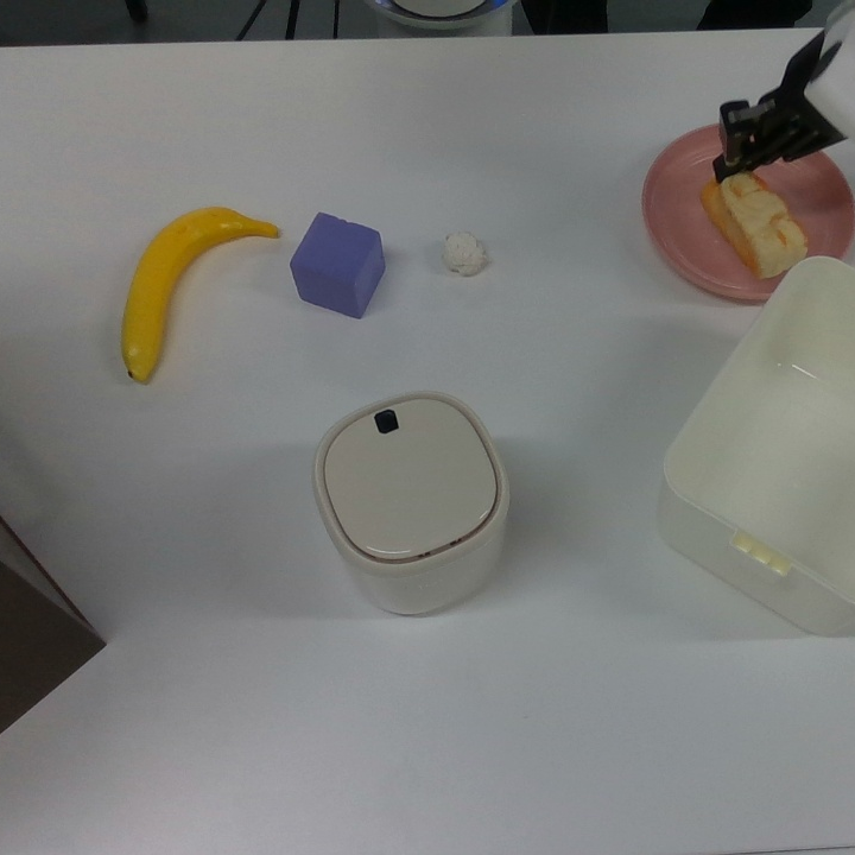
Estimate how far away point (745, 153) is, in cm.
88.2
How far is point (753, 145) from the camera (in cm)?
87.1
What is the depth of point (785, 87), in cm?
80.5
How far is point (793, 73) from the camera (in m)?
0.80
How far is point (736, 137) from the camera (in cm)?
84.2
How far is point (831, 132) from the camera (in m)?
0.81
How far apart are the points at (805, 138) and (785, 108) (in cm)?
4.8
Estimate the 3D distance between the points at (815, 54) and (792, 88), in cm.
3.0
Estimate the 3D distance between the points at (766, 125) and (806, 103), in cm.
4.7
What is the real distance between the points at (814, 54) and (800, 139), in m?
0.09
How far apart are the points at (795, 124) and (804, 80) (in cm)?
4.9
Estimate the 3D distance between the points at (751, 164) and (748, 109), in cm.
9.0
